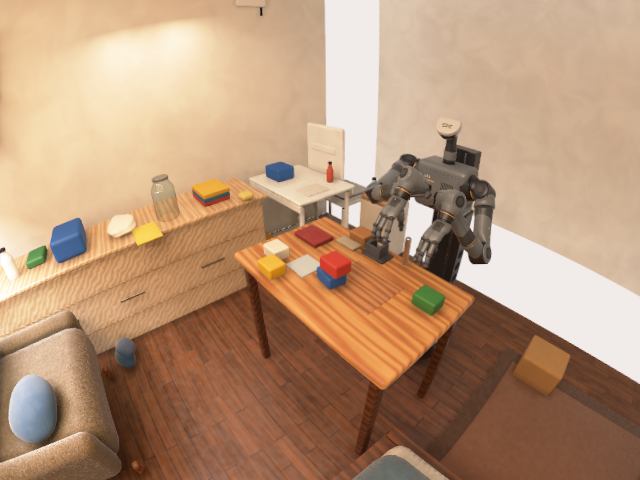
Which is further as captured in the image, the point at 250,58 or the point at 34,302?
the point at 250,58

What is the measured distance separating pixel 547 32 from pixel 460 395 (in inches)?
135.51

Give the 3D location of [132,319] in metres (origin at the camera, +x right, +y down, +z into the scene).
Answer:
(-1.370, 0.581, 1.936)

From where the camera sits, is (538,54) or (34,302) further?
(538,54)

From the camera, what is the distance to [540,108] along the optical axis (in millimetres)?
2510

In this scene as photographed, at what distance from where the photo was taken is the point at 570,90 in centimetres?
216.1

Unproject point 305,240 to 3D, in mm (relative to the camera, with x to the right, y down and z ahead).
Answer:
(-74, 3, 1594)

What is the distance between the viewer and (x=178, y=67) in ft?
6.599

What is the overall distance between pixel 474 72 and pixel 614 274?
2.816 meters

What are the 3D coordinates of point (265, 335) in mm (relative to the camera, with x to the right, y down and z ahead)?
(-333, 583, 1818)

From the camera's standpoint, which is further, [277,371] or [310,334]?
[310,334]

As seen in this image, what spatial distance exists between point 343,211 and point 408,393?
172.4cm

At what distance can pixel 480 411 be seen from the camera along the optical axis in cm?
147.1

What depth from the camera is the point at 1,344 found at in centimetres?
108.0

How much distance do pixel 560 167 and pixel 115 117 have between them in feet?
13.694

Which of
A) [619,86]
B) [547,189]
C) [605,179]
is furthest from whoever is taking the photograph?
[547,189]

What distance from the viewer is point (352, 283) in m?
1.314

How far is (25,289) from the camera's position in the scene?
1.290 meters

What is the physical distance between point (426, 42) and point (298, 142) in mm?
2167

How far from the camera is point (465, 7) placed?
2.614 meters

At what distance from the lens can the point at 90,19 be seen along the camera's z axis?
4.527ft

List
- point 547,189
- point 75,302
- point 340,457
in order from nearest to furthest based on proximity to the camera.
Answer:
point 340,457 → point 75,302 → point 547,189

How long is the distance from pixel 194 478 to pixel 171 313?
1.274 metres
